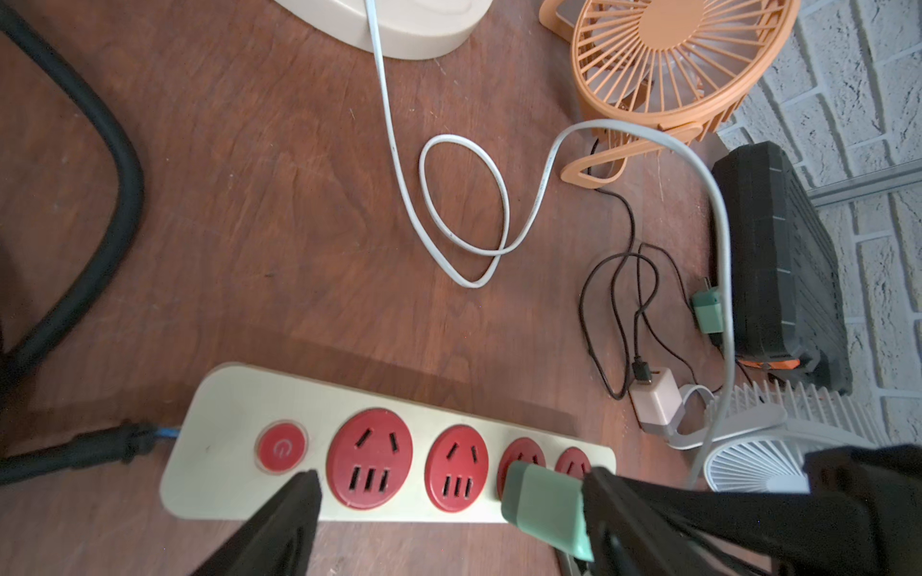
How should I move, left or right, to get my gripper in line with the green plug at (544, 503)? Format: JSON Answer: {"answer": "right"}
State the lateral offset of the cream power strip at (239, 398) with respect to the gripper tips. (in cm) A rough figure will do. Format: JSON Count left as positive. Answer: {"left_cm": 7}
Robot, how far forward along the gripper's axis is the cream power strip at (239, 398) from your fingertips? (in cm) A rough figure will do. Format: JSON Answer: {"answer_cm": 2}
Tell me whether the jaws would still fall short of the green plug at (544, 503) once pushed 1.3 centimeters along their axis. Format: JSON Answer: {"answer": true}
